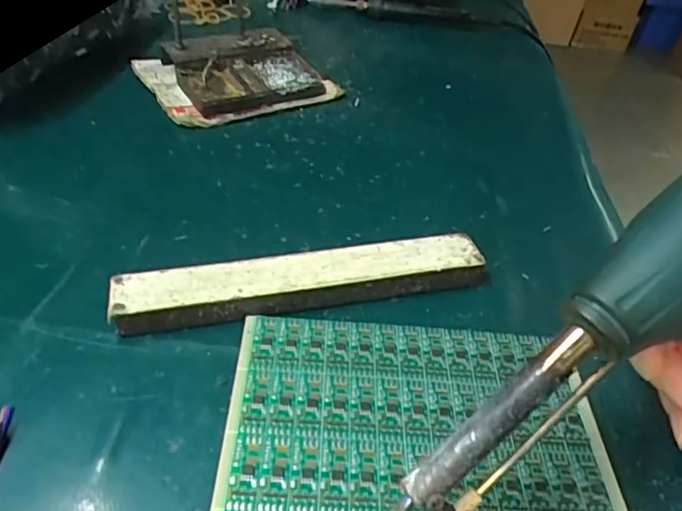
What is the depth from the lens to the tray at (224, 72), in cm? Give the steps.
Edges: (130, 63), (343, 94)
Real size across the view ~ 19.0 cm
Apparent size = sqrt((343 - 130)**2 + (94 - 63)**2) = 215 px
Focal length ~ 550 px
Depth = focal length * real size / apparent size = 550 * 19.0 / 215 = 48.6 cm
